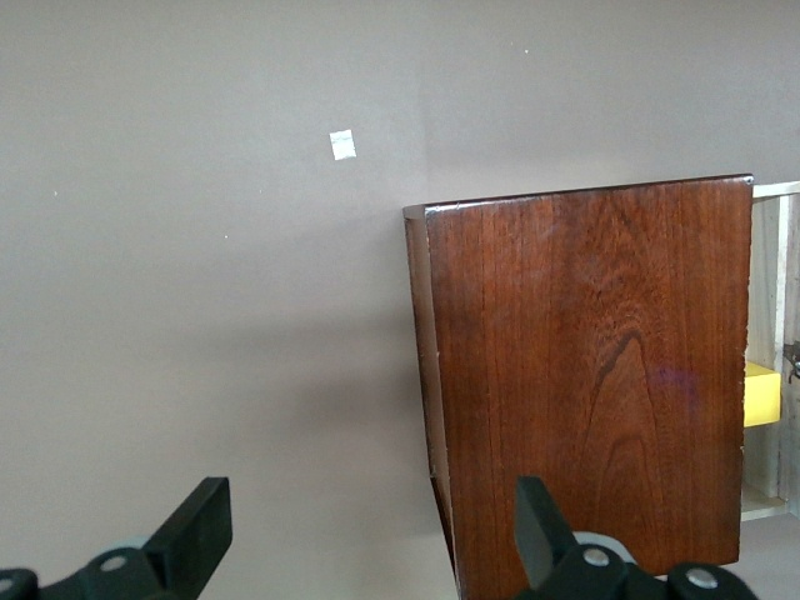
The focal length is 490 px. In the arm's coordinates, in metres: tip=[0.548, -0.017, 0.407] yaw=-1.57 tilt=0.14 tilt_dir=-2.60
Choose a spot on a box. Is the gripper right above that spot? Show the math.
Box: pixel (588, 375)
Where the gripper would land: (369, 287)
Gap right in the picture ≈ 0.171 m
Gap up in the picture ≈ -0.041 m
Picture right, in the arm's axes = (cos(yaw), sin(yaw)) = (cos(-1.57), sin(-1.57)) = (0.001, -1.000)
Picture up, in the arm's axes = (-sin(yaw), cos(yaw)) = (1.000, 0.001)
Move = gap right · picture right + gap up · picture up = 0.171 · (0.001, -1.000) + (-0.041) · (1.000, 0.001) = (-0.041, -0.171) m
New position = tip + move = (0.548, -0.017) + (-0.041, -0.171) = (0.507, -0.188) m
Distance to move = √((-0.041)² + (-0.171)²) = 0.176 m
Lined up (within 0.02 m)? 0.176 ≥ 0.02, so no
